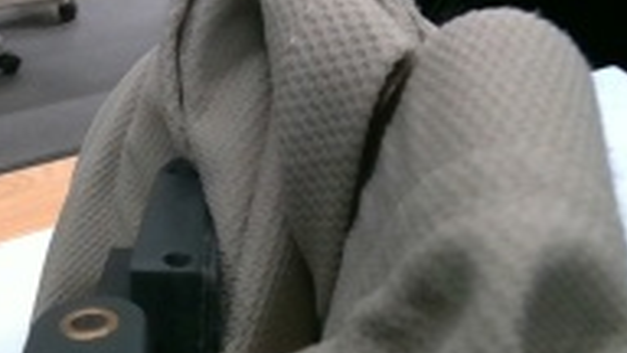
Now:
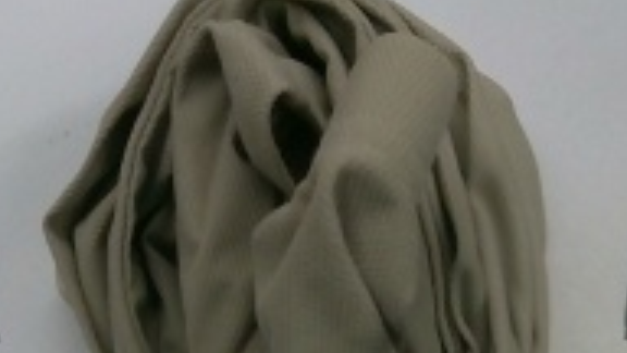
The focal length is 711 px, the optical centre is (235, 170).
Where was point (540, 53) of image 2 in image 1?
out of view
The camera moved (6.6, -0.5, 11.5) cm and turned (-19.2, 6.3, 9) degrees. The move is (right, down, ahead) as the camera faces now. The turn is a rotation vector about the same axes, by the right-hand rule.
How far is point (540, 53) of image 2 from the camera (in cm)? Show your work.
Same point in image 1: out of view, so can't triangulate
Estimated depth: about 27.6 cm
